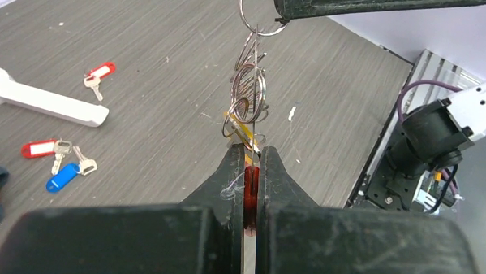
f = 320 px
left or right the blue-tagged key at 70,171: Left
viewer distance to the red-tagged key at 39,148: 451 mm
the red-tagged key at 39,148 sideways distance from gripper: Left: 307 mm
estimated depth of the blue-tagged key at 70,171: 443 mm
